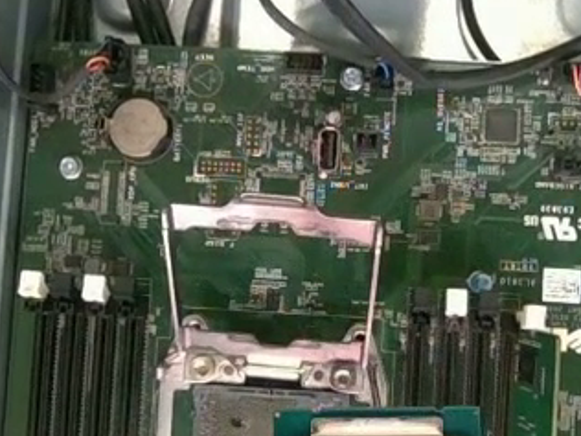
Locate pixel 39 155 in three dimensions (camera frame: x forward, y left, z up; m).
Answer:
(0.256, 0.086, 0.021)

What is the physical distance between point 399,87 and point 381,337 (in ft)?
0.279

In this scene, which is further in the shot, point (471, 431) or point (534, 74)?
point (534, 74)

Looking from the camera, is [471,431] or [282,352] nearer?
[471,431]

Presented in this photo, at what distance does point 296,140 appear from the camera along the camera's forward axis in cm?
25.0

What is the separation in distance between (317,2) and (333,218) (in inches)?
3.21

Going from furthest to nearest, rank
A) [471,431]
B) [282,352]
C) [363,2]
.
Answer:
[363,2], [282,352], [471,431]

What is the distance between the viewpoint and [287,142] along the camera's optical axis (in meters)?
0.250

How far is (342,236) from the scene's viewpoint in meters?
0.244

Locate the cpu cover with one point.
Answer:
(285, 218)

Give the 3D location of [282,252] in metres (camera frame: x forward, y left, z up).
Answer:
(0.247, 0.002, -0.012)

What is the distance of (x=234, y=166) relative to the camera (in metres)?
0.251

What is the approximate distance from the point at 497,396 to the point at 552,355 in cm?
3.5

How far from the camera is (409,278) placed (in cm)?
24.3

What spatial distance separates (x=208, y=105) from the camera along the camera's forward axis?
25.3 cm

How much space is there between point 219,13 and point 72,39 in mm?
54

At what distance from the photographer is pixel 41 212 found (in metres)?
0.255

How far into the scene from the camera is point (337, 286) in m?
0.245
